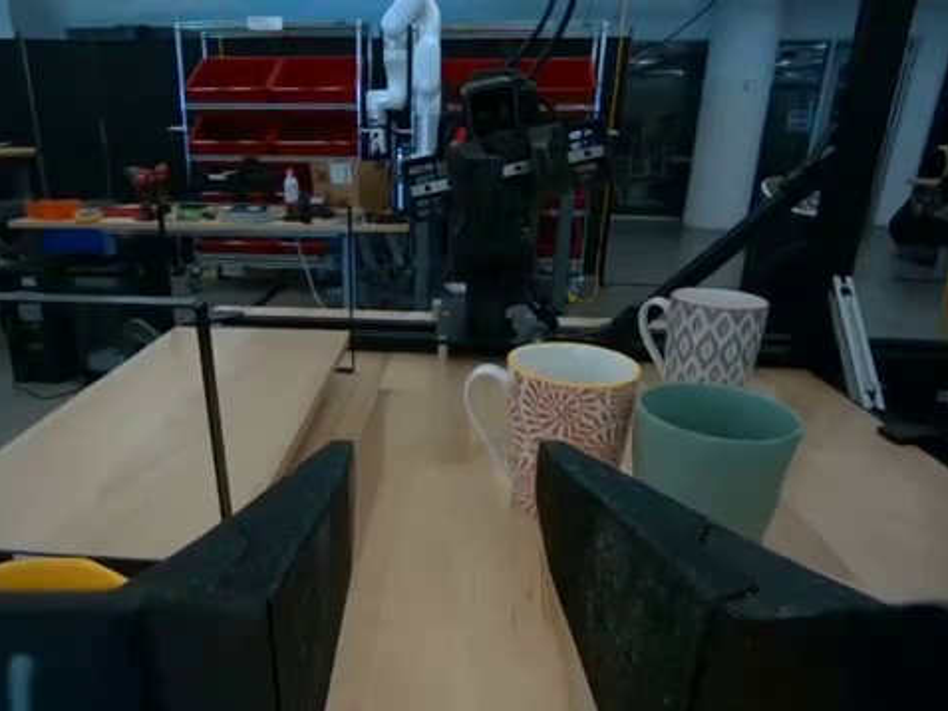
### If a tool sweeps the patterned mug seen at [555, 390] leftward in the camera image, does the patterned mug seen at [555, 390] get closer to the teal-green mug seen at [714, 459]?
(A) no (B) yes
(A) no

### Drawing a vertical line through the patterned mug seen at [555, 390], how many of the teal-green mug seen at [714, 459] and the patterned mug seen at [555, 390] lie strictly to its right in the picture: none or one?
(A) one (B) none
(A) one

